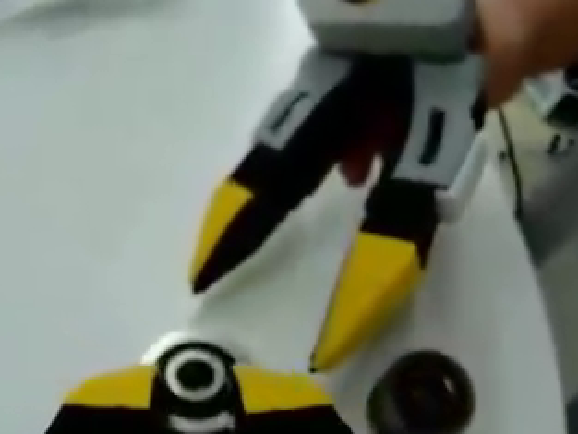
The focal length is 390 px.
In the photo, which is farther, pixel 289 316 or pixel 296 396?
pixel 289 316

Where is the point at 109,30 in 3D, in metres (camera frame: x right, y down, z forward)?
(-0.246, -0.270, 0.475)

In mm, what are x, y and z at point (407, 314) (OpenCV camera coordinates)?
(59, 47, 183)

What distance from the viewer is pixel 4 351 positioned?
0.410 ft

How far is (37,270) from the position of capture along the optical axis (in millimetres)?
160

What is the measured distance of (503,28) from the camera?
17.9 centimetres

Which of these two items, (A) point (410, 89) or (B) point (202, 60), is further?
(B) point (202, 60)

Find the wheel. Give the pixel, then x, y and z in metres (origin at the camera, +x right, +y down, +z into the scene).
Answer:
(196, 390), at (-0.027, 0.057, 0.117)

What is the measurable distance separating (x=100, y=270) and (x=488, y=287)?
8.20 inches

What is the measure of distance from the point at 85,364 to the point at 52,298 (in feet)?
0.13

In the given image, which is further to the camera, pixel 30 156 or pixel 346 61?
pixel 30 156

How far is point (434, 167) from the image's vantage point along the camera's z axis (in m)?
0.13

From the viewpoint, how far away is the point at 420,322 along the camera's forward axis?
0.18 metres

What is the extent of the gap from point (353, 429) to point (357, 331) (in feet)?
0.16

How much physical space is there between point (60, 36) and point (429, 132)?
0.54 meters

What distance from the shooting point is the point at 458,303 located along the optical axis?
193 millimetres

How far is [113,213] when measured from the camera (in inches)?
7.89

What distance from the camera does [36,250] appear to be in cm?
16.9
